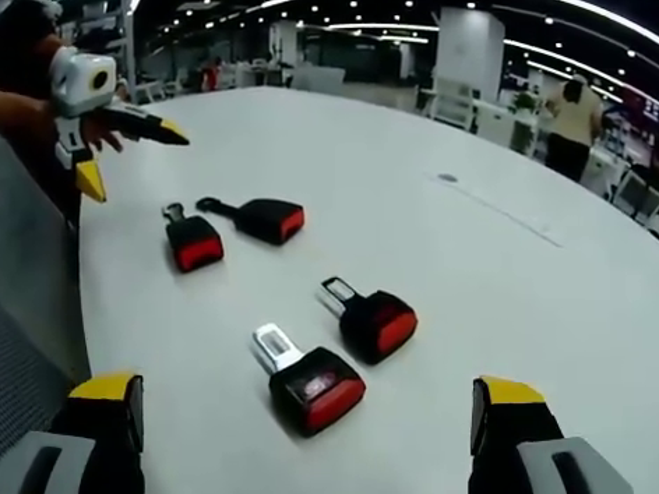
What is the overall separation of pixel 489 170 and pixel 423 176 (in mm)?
230

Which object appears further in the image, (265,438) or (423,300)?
(423,300)

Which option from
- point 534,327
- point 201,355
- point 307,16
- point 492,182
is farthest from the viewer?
point 307,16

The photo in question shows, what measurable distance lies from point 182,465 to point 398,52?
635.2cm

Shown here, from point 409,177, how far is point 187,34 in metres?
6.404

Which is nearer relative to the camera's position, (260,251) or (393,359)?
(393,359)

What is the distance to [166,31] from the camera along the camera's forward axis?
4097mm

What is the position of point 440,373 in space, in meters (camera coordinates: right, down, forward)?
(0.091, 0.101, 0.212)

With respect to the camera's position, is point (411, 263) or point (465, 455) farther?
point (411, 263)

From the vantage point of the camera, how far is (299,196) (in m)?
0.434

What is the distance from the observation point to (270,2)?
4.560 metres

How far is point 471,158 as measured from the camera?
69.4 centimetres

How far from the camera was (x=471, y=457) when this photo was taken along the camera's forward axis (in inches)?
5.99

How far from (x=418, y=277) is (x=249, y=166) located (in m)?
0.372

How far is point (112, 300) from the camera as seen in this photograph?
9.21 inches

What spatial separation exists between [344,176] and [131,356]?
1.397 feet

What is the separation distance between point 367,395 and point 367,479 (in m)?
0.064

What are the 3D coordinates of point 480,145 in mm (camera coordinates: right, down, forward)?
(497, -319, 832)

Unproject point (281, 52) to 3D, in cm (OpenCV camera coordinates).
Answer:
(-85.7, -383.9, 489.0)

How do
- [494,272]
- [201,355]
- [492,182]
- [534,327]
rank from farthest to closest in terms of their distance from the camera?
[492,182] → [494,272] → [534,327] → [201,355]

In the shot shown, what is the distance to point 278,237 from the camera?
320 millimetres

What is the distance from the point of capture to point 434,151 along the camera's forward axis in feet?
2.304

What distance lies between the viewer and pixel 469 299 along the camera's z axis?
0.925ft
